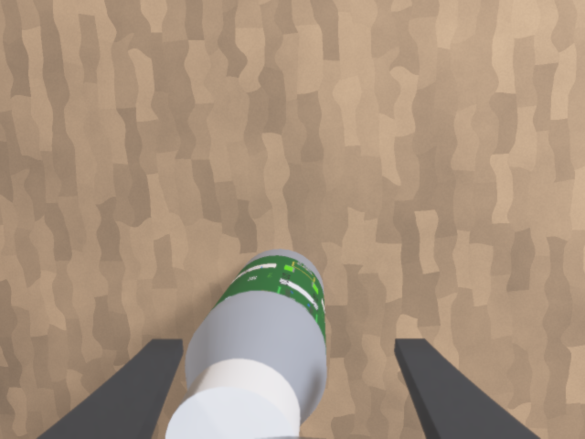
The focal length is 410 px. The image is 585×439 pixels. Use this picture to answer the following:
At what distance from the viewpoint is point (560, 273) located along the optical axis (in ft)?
0.64

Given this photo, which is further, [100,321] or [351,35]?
[100,321]

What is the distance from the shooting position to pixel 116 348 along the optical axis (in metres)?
0.21

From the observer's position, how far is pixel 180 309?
20.9 centimetres

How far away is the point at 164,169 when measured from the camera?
0.20m

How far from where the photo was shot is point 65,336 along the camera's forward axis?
21.5 centimetres

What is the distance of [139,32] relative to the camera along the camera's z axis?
19.2 cm

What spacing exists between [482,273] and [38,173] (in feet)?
0.74

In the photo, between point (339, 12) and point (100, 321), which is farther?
point (100, 321)

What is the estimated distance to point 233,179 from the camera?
19.8 centimetres

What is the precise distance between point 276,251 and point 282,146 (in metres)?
0.05

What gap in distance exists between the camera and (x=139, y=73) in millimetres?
194

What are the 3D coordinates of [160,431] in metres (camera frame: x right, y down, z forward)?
(-0.071, 0.114, 0.219)

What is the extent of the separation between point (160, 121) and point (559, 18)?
0.616 ft

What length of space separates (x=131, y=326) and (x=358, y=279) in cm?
12.1

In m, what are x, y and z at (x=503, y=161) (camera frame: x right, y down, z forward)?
(0.098, -0.027, 0.189)
